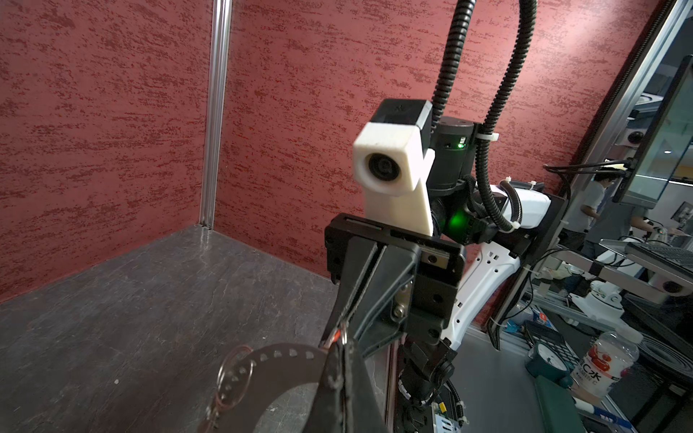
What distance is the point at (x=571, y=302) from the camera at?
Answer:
Around 1.068 meters
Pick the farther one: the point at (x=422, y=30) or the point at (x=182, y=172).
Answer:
The point at (x=182, y=172)
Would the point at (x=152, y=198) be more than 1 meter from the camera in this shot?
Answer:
No
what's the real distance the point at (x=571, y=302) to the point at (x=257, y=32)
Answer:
Around 1.558 meters
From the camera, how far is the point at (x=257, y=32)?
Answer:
Around 0.702 meters
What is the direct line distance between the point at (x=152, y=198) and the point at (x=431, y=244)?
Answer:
Around 0.782 meters
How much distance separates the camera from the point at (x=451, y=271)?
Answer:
Around 0.166 meters
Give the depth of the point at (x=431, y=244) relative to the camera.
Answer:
Around 0.175 meters
